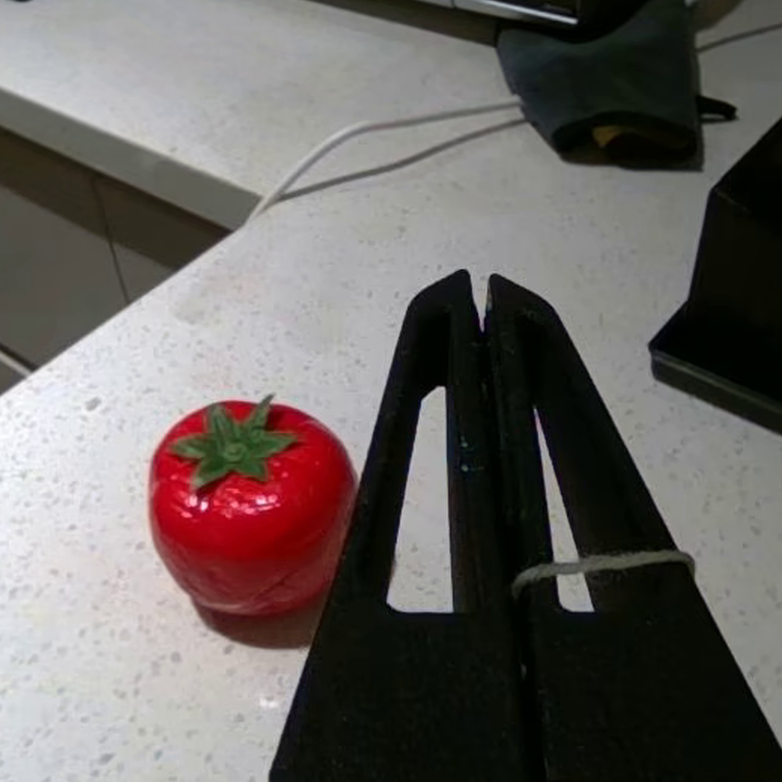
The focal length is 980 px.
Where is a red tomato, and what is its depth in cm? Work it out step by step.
Location: (250, 481)
Opposite edges: (252, 403), (252, 614)
Size in pixels = 614 − 403 = 211 px
Actual size ≈ 7.3 cm
Distance from the camera = focal length × actual size / size in pixels = 980 × 7.3 / 211 = 33.9 cm
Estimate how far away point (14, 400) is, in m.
0.451
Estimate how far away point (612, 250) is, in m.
0.516
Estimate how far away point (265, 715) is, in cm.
33.5
